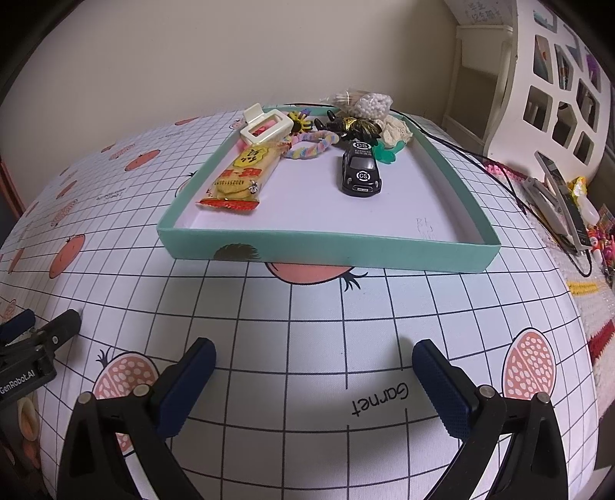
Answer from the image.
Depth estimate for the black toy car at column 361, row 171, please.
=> around 18.0 cm
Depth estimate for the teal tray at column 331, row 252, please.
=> around 13.7 cm
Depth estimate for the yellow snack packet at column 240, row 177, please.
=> around 17.3 cm
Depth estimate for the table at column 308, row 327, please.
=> around 12.4 cm
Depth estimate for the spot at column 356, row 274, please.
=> around 14.3 cm
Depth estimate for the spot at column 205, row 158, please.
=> around 26.7 cm
